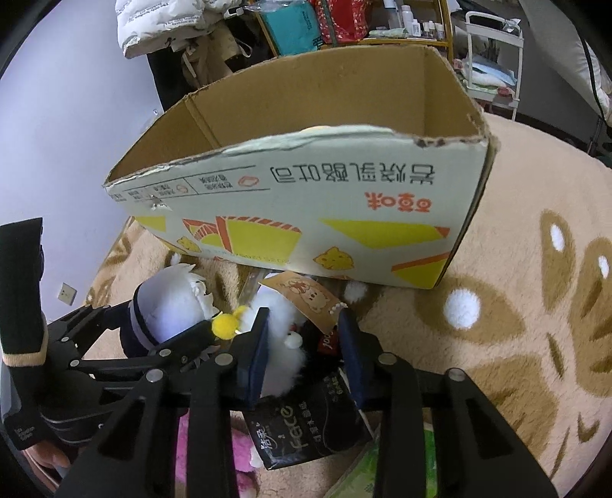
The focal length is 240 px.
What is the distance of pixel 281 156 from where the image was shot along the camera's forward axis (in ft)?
0.239

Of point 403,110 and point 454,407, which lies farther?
point 403,110

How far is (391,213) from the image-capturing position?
8.5 cm

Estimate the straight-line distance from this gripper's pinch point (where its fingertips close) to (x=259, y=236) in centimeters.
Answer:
5.4

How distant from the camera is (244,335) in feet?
0.319

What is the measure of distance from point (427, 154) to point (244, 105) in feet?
0.692

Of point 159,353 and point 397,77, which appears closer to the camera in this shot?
point 159,353

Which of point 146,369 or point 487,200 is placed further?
point 487,200

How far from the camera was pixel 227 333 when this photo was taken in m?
0.129

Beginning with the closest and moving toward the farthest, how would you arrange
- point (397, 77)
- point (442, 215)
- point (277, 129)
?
point (442, 215)
point (397, 77)
point (277, 129)

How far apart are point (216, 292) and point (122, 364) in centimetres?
10.9

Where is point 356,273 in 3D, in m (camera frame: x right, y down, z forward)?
(0.032, 0.012, 0.143)

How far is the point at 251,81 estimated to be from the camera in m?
0.173

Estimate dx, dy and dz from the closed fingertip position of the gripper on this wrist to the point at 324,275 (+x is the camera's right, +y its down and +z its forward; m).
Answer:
(0.012, -0.023, 0.029)

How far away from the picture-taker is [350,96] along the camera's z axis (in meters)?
0.167

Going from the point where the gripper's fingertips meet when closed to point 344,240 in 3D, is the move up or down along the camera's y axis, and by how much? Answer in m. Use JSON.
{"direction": "up", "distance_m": 0.043}

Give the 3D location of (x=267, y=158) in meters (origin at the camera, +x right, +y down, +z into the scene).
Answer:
(-0.013, -0.032, 0.075)

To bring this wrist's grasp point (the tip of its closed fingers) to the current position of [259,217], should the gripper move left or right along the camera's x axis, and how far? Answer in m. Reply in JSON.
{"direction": "left", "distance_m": 0.023}

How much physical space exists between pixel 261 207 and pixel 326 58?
0.474ft

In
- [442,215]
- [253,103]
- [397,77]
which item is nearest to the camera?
[442,215]

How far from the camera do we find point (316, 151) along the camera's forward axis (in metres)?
0.068

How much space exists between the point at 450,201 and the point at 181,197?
0.127 m

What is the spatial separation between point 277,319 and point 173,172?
87 millimetres

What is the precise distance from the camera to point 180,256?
22.4 cm

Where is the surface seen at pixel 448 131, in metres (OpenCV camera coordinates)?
(0.077, -0.066, 0.097)

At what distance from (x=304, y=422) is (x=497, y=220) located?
20.0 cm

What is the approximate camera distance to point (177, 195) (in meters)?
0.112
